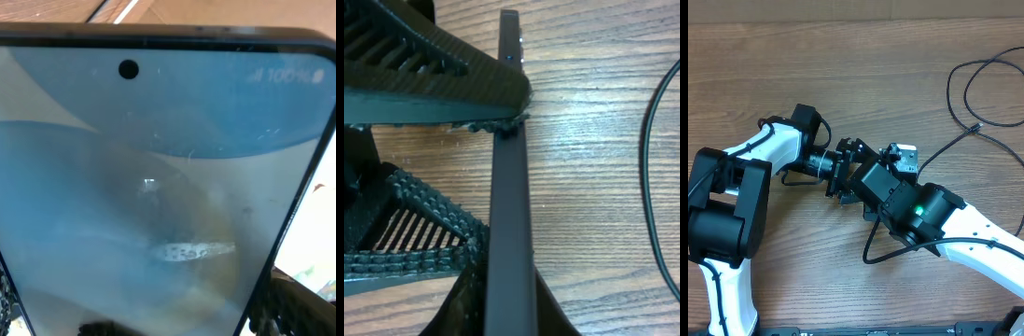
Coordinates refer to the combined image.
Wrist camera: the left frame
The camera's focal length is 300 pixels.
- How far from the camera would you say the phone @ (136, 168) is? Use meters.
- ~0.065 m
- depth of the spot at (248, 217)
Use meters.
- ~0.074 m
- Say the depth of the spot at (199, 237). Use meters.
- ~0.077 m
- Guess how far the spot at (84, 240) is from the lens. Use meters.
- ~0.076 m
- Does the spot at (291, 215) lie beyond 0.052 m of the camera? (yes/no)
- yes
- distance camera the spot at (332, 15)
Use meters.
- ~0.730 m
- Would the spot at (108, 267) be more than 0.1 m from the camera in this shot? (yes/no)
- no
